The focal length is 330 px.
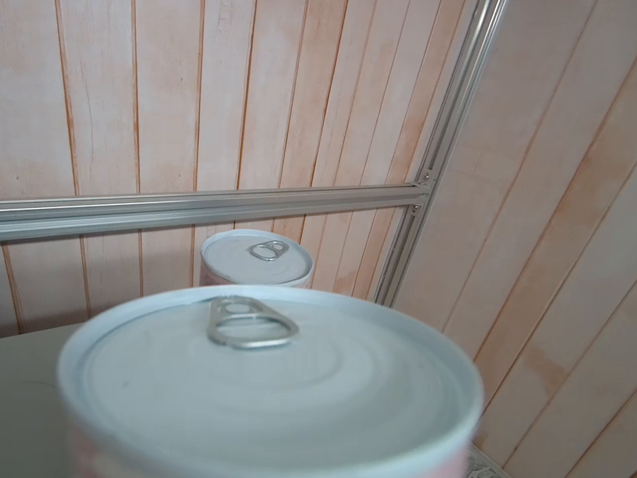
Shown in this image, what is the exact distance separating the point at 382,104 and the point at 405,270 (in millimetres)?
353

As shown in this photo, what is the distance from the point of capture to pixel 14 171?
0.926 feet

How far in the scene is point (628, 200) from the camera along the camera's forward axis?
0.561 m

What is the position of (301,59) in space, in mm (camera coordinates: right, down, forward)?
(-29, -225, 466)

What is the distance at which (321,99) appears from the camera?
0.512 m

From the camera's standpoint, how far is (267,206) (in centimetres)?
47.0

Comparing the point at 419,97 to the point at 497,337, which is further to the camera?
the point at 497,337

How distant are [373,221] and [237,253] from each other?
1.725ft

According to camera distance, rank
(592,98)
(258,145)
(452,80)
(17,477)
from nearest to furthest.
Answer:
1. (17,477)
2. (258,145)
3. (592,98)
4. (452,80)

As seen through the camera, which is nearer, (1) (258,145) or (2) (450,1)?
(1) (258,145)

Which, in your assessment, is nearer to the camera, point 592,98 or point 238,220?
point 238,220

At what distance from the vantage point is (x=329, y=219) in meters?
0.627

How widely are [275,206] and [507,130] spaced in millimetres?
431

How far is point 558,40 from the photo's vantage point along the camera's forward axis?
1.958 ft

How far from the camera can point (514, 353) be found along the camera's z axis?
672 millimetres

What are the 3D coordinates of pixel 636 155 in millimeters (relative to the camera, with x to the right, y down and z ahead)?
(421, -103, 552)

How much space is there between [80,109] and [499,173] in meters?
0.655

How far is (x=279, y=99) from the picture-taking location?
46.4 centimetres

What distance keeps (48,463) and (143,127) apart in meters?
0.324

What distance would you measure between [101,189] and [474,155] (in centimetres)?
63.2

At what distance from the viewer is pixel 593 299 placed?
59.4 centimetres

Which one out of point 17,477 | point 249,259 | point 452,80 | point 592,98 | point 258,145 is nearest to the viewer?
point 17,477

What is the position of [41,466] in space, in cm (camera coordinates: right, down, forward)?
(-12.5, 9.7, 12.3)
